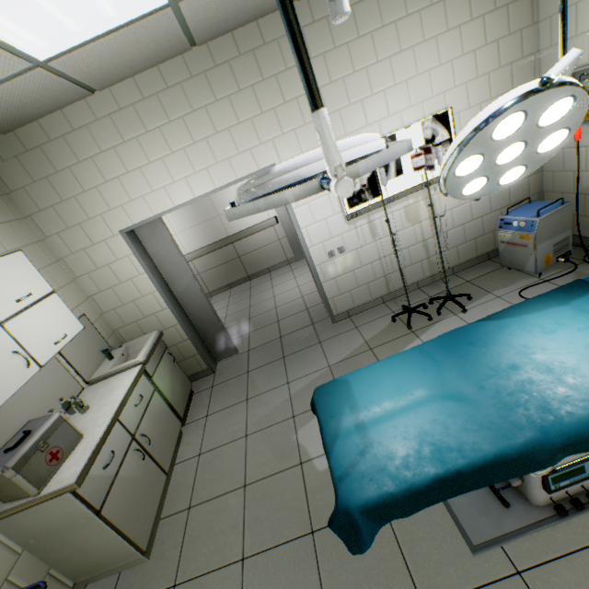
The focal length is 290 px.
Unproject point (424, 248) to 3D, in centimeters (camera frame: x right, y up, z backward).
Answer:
(167, 58, -378)

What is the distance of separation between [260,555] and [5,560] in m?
1.59

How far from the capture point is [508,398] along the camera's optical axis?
1.29 m

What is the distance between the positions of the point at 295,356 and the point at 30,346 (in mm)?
2509

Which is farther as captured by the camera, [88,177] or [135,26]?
[88,177]

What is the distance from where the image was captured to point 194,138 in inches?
118

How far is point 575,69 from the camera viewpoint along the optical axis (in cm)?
272

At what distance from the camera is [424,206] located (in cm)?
357

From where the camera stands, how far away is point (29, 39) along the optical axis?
1.75 meters

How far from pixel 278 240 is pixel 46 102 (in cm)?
457

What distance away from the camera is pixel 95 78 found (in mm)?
2490

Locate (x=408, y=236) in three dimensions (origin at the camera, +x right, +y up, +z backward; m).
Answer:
(1.42, 0.72, -3.69)

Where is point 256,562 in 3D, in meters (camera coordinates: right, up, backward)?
(-0.25, -1.74, -1.91)

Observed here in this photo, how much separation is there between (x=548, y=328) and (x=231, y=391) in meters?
3.08

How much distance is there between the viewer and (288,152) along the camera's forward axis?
3.15 m

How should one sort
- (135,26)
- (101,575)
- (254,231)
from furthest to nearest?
(254,231)
(101,575)
(135,26)

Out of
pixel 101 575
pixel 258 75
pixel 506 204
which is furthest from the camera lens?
pixel 506 204

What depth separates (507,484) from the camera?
1.69m

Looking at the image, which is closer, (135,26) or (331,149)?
(331,149)

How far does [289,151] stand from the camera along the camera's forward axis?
3.15 metres

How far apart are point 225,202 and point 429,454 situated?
6.04m

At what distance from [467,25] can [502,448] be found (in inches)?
151
